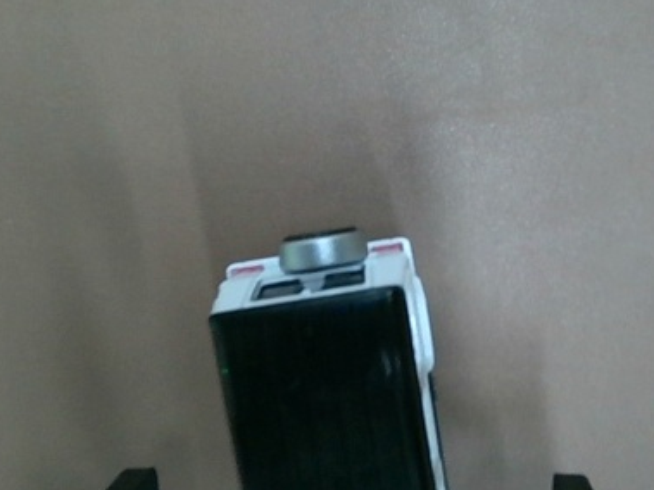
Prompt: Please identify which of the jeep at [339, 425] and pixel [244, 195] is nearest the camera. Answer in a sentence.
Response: Of the jeep at [339, 425] and pixel [244, 195], the camera is closer to the jeep at [339, 425].

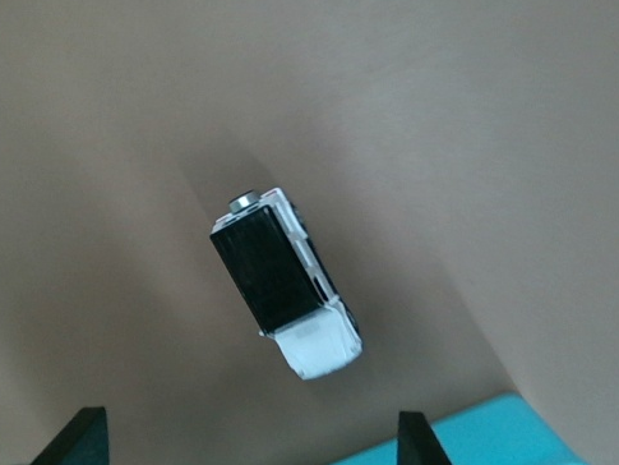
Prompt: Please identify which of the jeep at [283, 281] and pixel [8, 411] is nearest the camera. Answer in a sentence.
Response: Of the jeep at [283, 281] and pixel [8, 411], the camera is closer to the jeep at [283, 281].

